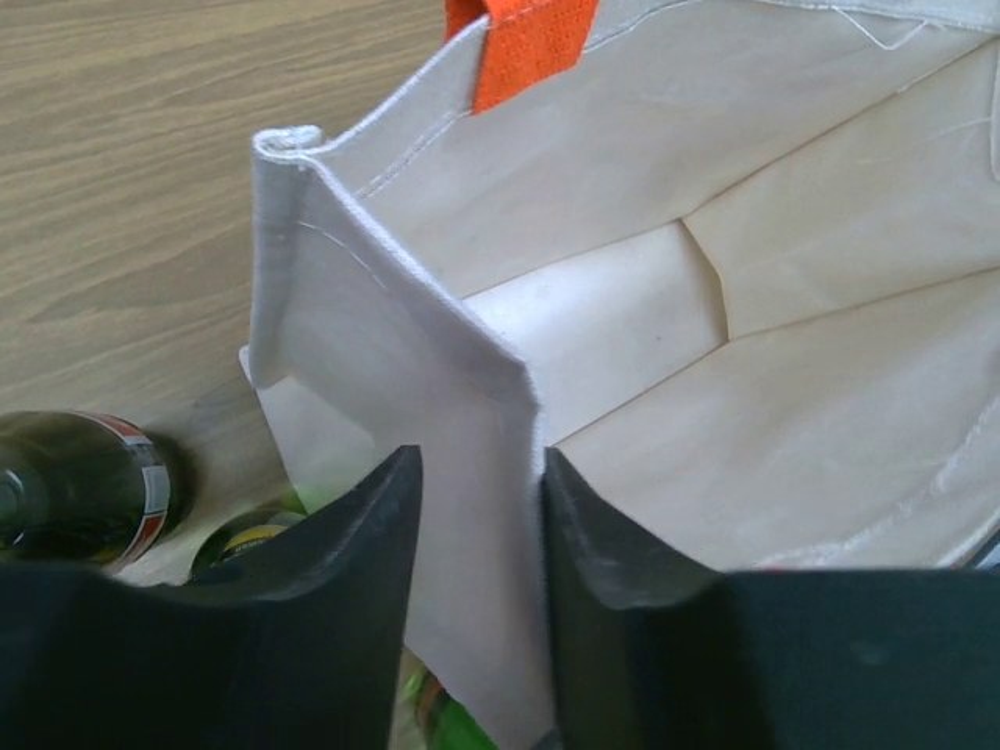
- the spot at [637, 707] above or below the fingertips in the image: below
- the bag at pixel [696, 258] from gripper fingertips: 0.37 metres
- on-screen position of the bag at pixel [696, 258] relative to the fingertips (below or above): above
